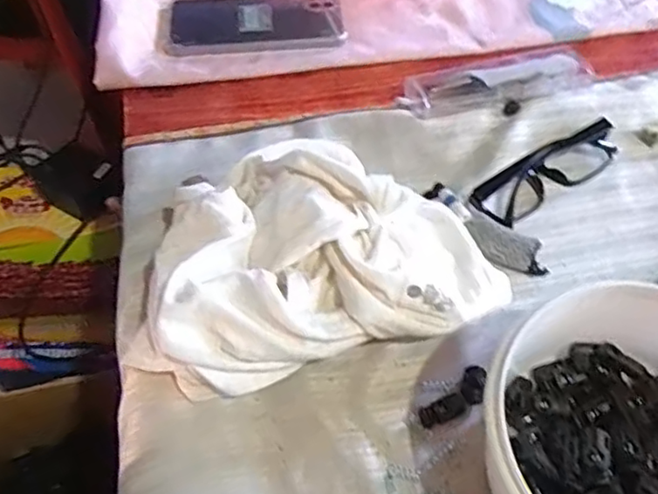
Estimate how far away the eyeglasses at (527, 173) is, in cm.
47.9
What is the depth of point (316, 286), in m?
0.386
